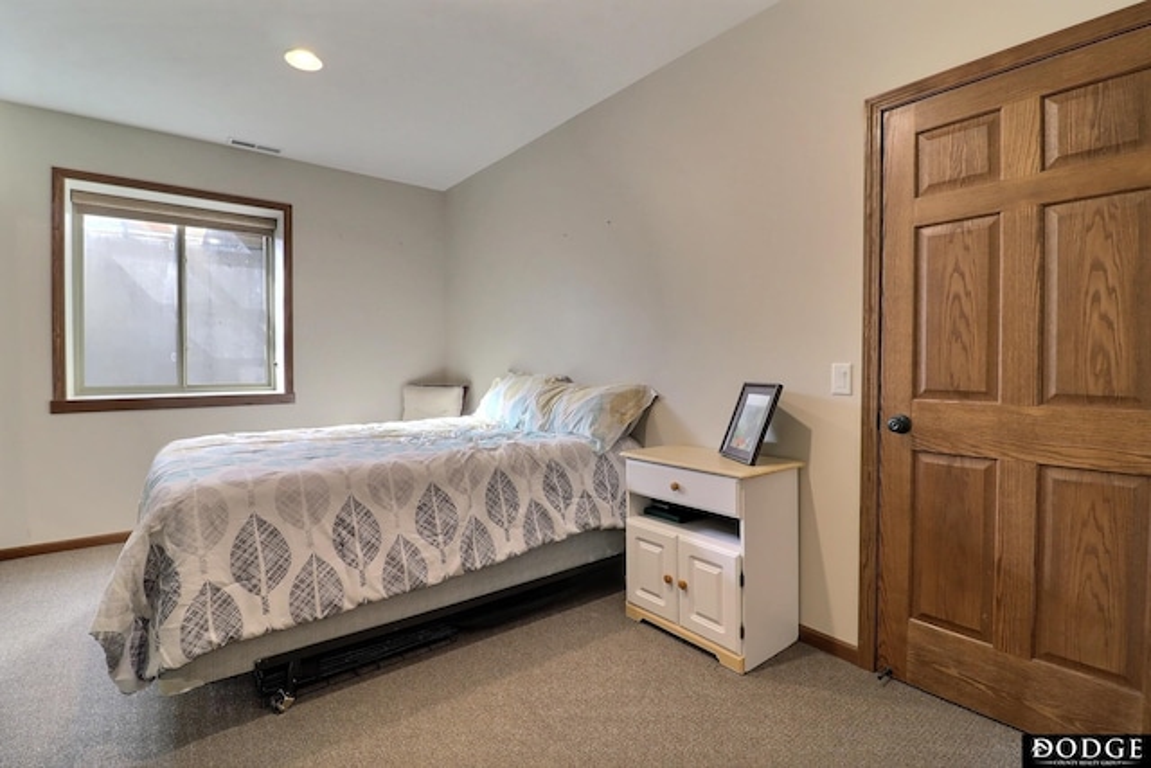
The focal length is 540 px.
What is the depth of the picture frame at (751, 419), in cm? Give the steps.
Edge pixels: (764, 383), (735, 461)
Actual span ≈ 35.0 cm
Apparent span = √((764 - 735)² + (461 - 383)²) = 83 px
Distance = focal length × actual span / apparent span = 540 × 35.0 / 83 = 227.7 cm
